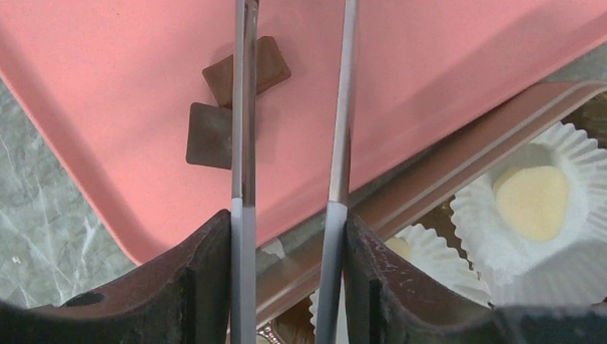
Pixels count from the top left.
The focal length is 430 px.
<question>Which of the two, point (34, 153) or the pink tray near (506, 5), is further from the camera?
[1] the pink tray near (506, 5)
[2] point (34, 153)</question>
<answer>2</answer>
